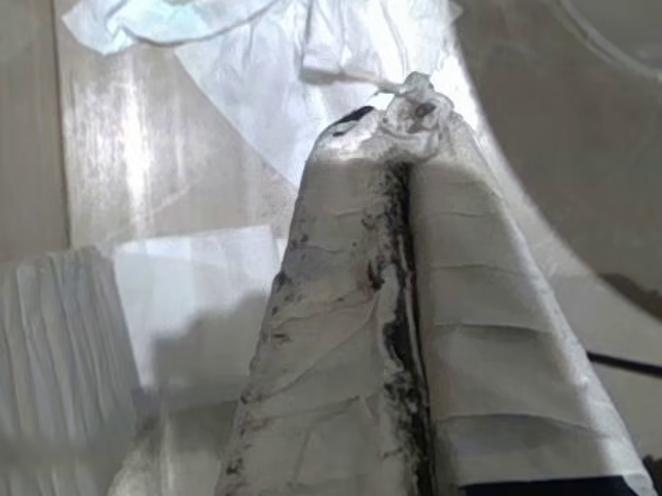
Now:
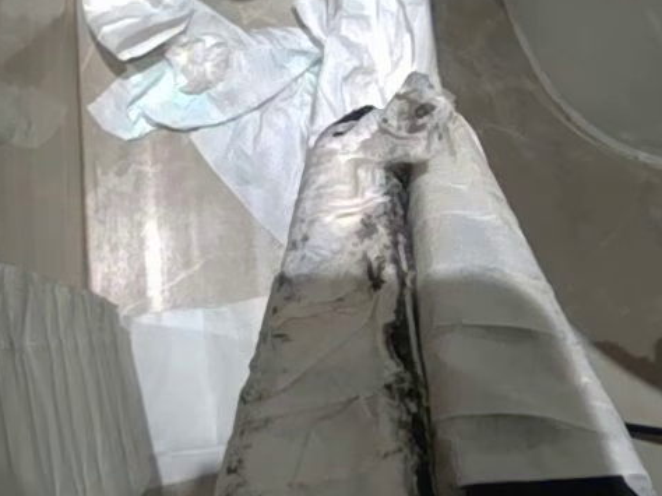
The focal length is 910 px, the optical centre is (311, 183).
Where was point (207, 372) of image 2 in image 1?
[195, 303]
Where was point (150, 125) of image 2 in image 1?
[130, 38]
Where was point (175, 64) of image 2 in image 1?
out of view
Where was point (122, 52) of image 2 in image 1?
out of view
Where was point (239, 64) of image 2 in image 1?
out of view
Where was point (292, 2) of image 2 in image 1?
out of view
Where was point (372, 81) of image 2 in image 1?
out of view
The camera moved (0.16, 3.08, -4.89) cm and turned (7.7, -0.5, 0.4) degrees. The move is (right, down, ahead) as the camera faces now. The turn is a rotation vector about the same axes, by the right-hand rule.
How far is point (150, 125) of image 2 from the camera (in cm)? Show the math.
In image 1: (130, 38)
Lens distortion: small
Without the rotation = (130, 38) rotated by (-7.7, 0.5, -0.4) degrees = (140, 163)
Shift in y = 163 - 125 = 38 px
Pixels from centre = 163 - 183 = -20 px
Depth = (focal length * move down - pixels from centre * move ahead) / shift = (910 * 3.08 - (-20) * (-4.89)) / 38 = (2802.8 - 97.8) / 38 = 2705 / 38 = 71.2 cm
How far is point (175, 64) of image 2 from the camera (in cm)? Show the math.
In image 1: out of view, so can't triangulate
Estimated depth: about 71.6 cm
